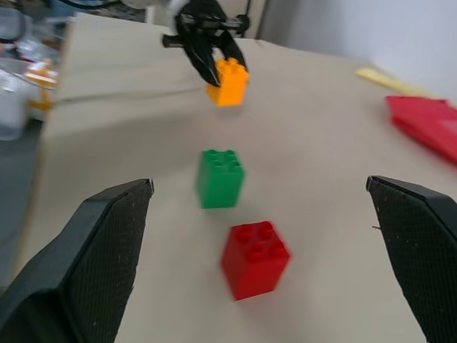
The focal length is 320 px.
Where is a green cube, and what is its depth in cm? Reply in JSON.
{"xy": [221, 175], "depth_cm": 24.9}
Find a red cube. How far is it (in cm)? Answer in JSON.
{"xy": [256, 256], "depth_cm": 18.7}
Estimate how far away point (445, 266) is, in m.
0.066
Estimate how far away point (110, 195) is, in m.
0.078
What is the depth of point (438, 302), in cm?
6.8
